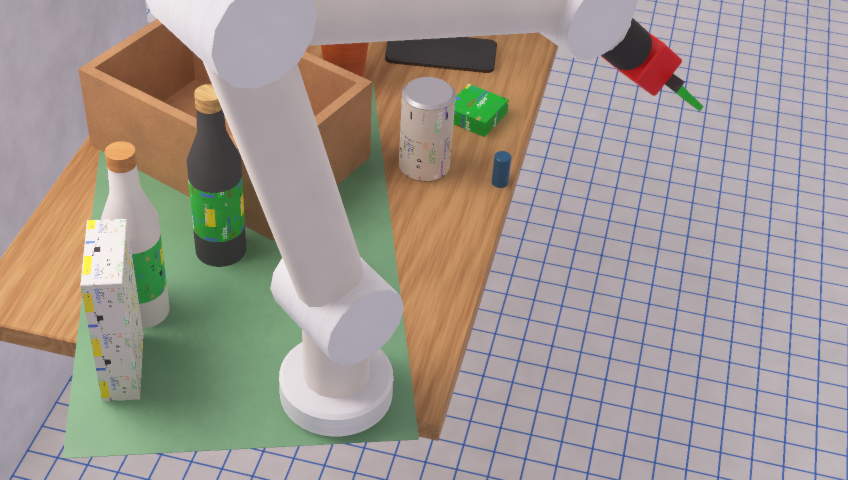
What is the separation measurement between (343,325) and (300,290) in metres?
0.053

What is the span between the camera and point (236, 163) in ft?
4.702

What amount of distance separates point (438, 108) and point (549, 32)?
0.341 metres

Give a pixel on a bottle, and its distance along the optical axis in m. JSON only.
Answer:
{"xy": [215, 186], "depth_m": 1.430}

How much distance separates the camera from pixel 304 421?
1332 mm

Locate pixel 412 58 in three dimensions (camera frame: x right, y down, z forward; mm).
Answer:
(-16, -257, 1829)

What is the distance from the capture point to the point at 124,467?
2280mm

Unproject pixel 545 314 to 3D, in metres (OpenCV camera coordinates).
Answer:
(0.245, 0.150, 2.605)

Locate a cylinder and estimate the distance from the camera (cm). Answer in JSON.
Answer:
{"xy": [501, 169], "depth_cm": 162.2}

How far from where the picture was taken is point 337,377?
1.311 metres

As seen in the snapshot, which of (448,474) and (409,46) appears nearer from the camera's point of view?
(409,46)

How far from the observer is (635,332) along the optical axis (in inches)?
101.62

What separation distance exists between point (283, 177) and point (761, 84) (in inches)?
93.33

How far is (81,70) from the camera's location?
158.2 centimetres

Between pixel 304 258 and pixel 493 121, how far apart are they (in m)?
0.613

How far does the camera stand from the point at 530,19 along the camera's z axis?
118.6 centimetres

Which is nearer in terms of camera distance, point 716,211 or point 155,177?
point 155,177

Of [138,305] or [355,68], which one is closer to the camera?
[138,305]

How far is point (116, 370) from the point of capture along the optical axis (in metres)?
1.328
